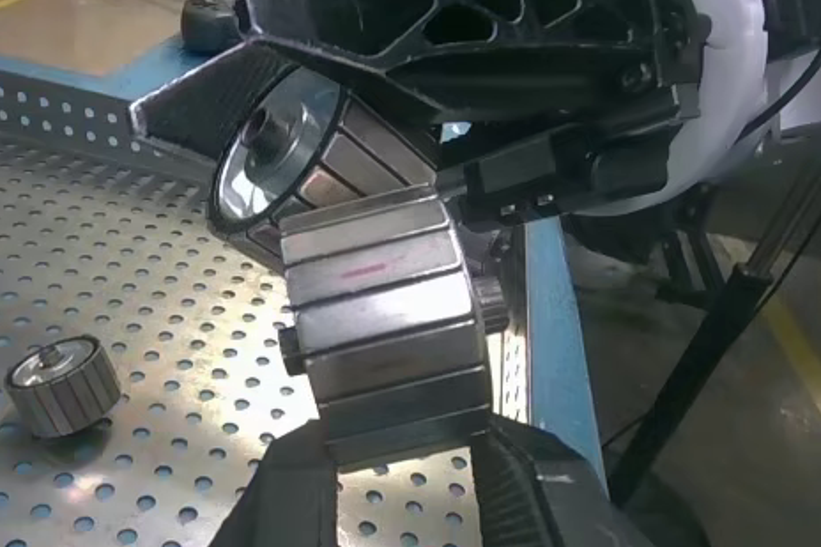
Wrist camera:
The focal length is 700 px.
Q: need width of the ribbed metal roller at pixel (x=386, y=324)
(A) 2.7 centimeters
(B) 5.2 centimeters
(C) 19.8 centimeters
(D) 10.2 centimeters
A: A
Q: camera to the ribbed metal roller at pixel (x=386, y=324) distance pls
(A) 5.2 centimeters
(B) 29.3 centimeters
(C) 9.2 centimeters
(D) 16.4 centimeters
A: C
